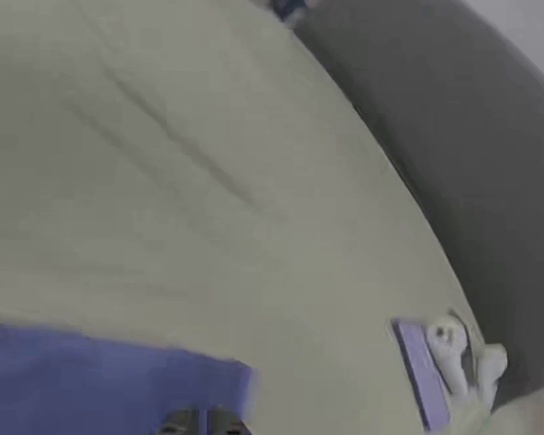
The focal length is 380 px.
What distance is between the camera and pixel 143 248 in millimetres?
288

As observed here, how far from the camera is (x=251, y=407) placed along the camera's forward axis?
0.27m

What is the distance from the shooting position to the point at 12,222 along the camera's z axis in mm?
217

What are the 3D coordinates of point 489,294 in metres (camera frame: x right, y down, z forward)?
(0.543, 0.178, 0.831)

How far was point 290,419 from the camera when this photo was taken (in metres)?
0.29

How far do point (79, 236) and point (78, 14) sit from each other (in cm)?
37.5

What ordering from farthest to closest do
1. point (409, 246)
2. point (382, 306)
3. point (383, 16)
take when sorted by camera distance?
point (383, 16) > point (409, 246) > point (382, 306)

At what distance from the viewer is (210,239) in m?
0.35

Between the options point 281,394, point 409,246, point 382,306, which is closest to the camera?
point 281,394

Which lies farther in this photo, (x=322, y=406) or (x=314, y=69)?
(x=314, y=69)

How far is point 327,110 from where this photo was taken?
3.021 ft

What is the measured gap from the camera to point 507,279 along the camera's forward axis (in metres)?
0.81

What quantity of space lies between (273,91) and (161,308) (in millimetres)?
576

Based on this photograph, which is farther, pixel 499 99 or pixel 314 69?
pixel 314 69

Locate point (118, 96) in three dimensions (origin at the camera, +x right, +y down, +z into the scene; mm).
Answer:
(-166, -138, 382)

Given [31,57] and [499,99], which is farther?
[499,99]

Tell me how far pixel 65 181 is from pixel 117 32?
1.038 ft

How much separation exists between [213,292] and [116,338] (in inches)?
4.09

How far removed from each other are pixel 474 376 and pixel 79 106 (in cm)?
79.3

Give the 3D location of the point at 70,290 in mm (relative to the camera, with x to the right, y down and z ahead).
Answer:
(-133, 48, 222)

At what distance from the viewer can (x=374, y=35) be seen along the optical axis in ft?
3.80

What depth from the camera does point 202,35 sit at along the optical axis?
0.68m

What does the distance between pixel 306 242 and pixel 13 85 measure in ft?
1.22
